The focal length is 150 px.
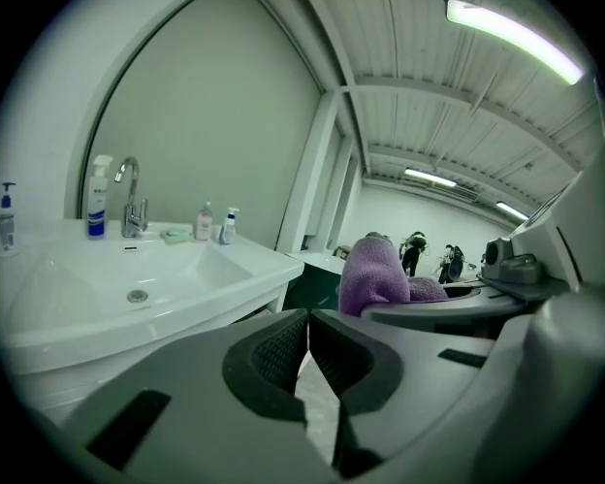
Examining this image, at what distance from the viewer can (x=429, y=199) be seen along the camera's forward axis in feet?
10.414

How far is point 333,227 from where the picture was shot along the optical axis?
3092 millimetres

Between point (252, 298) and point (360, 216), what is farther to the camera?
point (360, 216)

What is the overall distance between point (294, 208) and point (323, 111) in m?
1.197

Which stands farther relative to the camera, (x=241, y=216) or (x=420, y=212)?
(x=420, y=212)

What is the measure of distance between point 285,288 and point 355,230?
12.506 feet

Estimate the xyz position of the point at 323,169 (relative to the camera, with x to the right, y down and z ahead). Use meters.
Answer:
(0.298, -1.051, 1.961)

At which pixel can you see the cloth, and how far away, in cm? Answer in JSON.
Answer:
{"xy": [375, 275], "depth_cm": 10.8}

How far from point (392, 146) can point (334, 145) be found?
1432 mm

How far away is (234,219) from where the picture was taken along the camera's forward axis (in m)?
0.608

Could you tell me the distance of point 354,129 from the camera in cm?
204.7

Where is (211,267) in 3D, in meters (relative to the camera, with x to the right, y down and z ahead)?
(-0.348, 0.098, 0.510)

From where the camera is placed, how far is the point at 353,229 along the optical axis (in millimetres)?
4033

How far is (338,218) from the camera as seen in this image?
304.5cm

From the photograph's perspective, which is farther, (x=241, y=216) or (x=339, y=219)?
(x=339, y=219)

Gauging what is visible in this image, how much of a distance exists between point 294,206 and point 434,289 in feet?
4.893

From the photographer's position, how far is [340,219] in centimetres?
303.4

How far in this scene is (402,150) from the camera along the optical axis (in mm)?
2320
